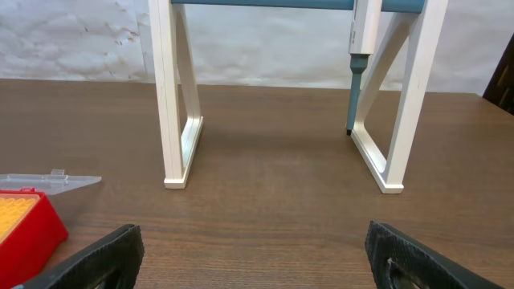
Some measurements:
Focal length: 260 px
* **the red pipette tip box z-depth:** 23 cm.
